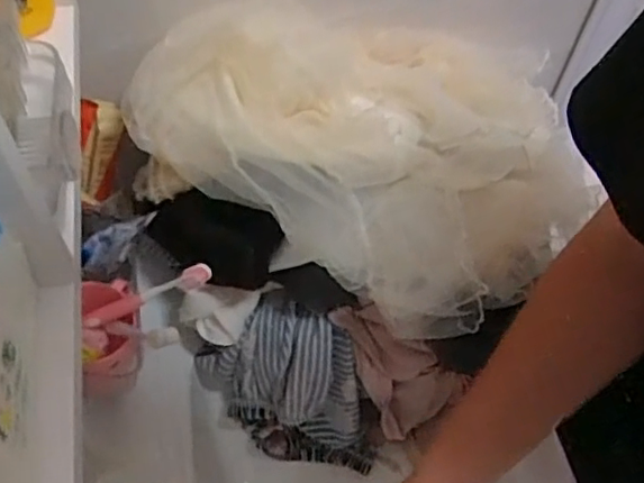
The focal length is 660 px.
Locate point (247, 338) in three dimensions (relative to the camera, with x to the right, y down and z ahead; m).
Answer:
(-0.074, 0.097, 0.656)

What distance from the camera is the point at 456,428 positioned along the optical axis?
19.40 inches

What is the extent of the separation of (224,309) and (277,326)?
0.179 ft

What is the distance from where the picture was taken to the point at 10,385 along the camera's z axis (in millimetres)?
259

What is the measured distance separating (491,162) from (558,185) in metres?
0.065

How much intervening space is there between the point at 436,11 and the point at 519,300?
28.6cm

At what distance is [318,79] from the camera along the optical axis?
534 mm

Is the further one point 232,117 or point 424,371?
point 424,371

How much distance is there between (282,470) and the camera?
0.752m

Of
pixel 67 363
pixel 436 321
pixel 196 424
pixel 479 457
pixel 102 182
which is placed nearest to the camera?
pixel 67 363

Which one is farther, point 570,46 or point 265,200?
point 570,46

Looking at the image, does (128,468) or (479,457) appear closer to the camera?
(479,457)

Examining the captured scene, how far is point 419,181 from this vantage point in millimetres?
566

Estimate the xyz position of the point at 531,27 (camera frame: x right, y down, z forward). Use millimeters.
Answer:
(212, -217, 664)

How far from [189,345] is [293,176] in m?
0.255

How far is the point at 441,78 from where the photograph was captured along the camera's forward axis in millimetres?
625

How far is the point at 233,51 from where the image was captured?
0.525m

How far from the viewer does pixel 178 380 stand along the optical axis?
27.55 inches

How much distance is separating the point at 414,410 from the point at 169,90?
1.308ft

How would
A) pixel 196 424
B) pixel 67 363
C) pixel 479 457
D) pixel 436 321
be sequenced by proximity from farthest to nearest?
pixel 196 424 → pixel 436 321 → pixel 479 457 → pixel 67 363

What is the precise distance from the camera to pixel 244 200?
0.545 m

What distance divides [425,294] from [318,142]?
15.7 cm

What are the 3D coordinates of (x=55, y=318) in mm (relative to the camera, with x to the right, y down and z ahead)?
(-126, 36, 309)
